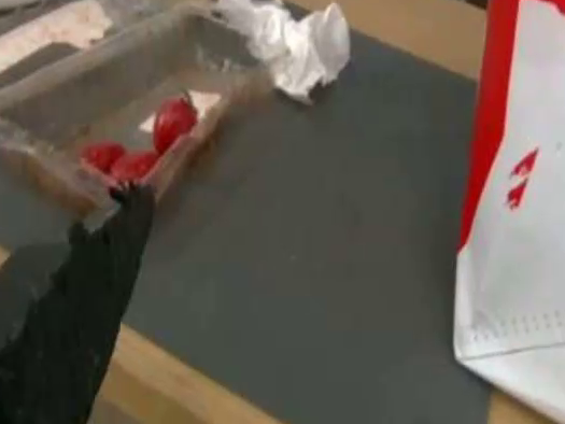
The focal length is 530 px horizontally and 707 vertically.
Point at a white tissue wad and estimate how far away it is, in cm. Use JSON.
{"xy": [304, 52], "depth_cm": 44.2}
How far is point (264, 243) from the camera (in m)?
0.299
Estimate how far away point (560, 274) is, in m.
0.230
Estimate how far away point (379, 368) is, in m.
0.256
